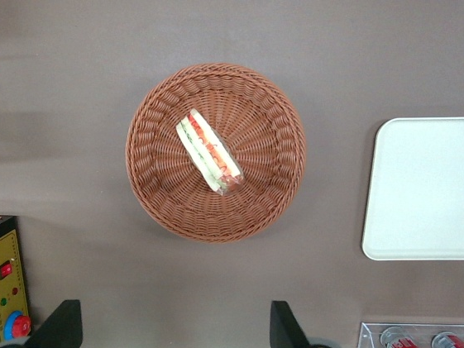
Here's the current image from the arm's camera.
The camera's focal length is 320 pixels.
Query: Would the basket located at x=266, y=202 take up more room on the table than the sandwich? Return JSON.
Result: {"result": "yes"}
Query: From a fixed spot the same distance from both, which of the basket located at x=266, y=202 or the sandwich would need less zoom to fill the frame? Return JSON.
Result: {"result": "the basket"}
